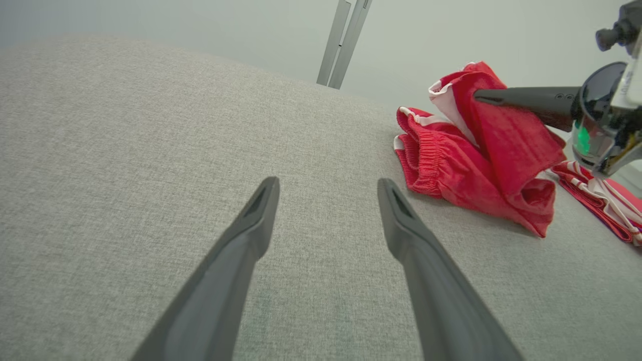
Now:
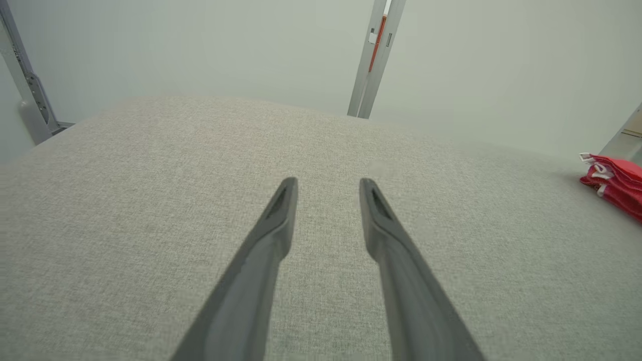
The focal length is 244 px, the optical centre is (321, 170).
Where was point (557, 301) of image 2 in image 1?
[505, 310]
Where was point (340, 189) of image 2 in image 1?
[273, 167]
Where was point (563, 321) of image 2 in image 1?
[509, 335]
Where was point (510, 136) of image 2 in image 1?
hidden
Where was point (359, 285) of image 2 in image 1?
[269, 293]
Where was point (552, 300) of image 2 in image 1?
[500, 310]
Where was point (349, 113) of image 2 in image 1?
[319, 80]
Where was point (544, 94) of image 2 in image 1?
[520, 78]
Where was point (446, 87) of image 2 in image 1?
[424, 62]
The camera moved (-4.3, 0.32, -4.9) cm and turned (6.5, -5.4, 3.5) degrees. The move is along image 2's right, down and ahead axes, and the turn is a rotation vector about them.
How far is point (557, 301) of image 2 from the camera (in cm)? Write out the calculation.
In image 1: (505, 310)
Lens distortion: too large to triangulate
Depth by eye ≈ 20.5 cm
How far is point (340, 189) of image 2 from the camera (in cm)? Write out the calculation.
In image 1: (273, 167)
Lens distortion: small
Corrected for the turn = (273, 167) rotated by (-6.5, 5.4, -3.5) degrees = (297, 197)
Disparity in x = 297 - 340 = -43 px
Pixels from centre = 297 - 321 = -24 px
Depth = (focal length × move right - pixels from centre × move ahead) / disparity = (244 × (-4.3) - (-24) × (-4.9)) / (-43) = (-1049.2 - 117.6) / (-43) = -1166.8 / (-43) = 27.1 cm
